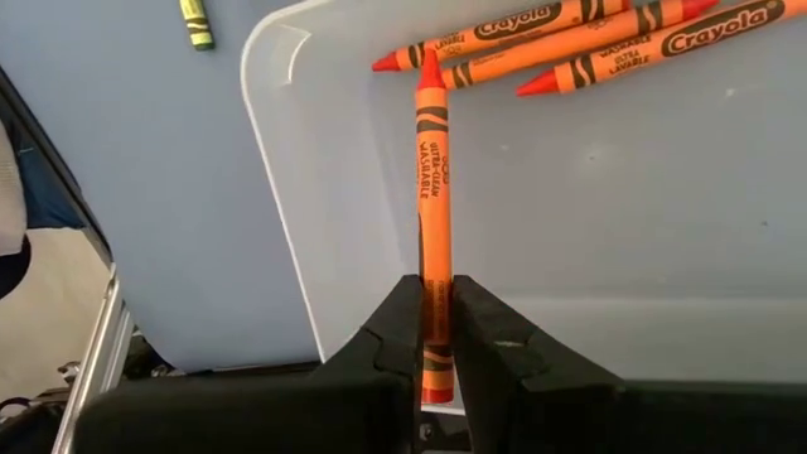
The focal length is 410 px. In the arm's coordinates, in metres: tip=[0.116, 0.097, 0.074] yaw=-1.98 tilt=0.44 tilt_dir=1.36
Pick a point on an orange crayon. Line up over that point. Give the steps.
Orange crayon: at (639, 52)
Going straight down, the gripper lands at: (502, 202)
Error right in the image ≈ 0.038 m
Error up in the image ≈ 0.059 m
Image right, in the arm's axes = (cos(yaw), sin(yaw)) = (cos(-1.98), sin(-1.98)) = (-0.398, -0.917)
Image up, in the arm's axes = (-sin(yaw), cos(yaw)) = (0.917, -0.398)
Move = error right × image right + error up × image up = 0.038 × (-0.398, -0.917) + 0.059 × (0.917, -0.398) = (0.039, -0.058) m
Target = tip + move = (0.116, 0.097) + (0.039, -0.058) = (0.155, 0.039) m
Length of the move = √(0.039² + (-0.058)²) = 0.070 m
Lined up already (within 0.02 m)? 0.070 ≥ 0.02, so no
